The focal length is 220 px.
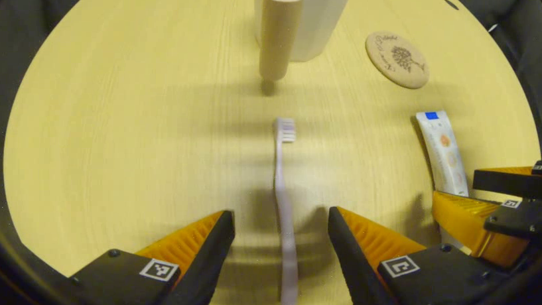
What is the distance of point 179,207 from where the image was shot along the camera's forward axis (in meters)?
0.16

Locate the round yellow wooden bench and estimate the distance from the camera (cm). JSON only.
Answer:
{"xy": [113, 115], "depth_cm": 17.8}

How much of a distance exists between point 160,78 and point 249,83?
0.323 feet

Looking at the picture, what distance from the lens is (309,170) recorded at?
176mm

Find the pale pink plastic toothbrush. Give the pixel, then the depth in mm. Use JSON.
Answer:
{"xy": [285, 214], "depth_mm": 160}

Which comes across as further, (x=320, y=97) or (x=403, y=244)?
(x=320, y=97)

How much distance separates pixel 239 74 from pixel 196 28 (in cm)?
10.9

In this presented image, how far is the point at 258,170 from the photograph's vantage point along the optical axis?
173 mm

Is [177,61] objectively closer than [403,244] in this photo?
No

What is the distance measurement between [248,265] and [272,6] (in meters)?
0.21

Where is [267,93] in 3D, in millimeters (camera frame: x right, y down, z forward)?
(-3, -62, 190)

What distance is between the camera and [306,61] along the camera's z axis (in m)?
0.20

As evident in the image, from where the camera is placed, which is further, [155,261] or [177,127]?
[177,127]

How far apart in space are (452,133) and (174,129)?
0.29 m

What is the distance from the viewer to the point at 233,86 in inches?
7.46

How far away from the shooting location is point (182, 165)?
168 millimetres

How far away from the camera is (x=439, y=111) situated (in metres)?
0.20

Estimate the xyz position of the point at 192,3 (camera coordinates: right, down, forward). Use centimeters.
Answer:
(-12.0, -24.5, 22.5)

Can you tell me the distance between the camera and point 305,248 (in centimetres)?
15.9
